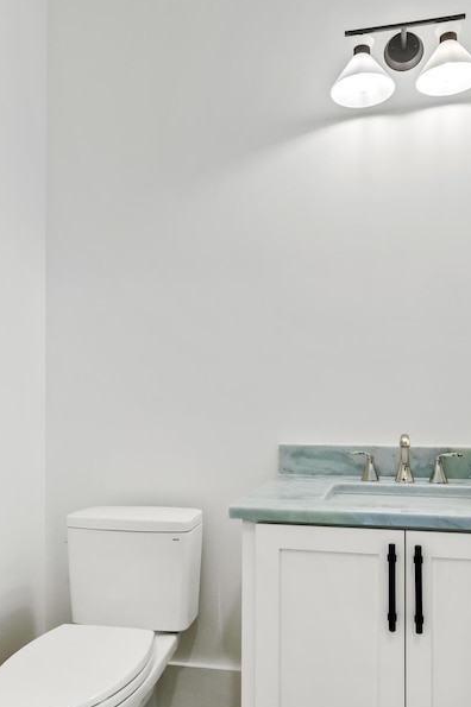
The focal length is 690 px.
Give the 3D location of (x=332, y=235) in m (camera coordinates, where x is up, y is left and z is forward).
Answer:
(0.36, -0.30, 2.10)

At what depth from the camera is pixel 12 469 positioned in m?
2.16

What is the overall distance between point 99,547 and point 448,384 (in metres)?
1.13

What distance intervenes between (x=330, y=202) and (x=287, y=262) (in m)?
0.22

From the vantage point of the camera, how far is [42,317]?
234cm

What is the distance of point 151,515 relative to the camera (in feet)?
6.67

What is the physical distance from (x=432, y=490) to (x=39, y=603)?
1342 millimetres

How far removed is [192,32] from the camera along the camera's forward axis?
7.40ft

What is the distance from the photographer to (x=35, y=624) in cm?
227

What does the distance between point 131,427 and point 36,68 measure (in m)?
1.25

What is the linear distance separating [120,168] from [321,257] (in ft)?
2.47

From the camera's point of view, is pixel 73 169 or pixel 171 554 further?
pixel 73 169

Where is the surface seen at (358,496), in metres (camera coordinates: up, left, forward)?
(-0.38, -0.33, 1.83)

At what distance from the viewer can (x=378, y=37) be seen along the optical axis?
6.82 ft

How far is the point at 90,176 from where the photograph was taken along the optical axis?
7.67 ft

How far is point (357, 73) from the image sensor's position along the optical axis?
75.1 inches

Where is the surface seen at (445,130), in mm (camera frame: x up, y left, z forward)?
(662, -622, 2012)

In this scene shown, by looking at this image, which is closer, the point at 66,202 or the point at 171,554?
the point at 171,554

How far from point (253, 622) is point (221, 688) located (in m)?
0.73

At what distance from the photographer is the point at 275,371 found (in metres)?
2.13
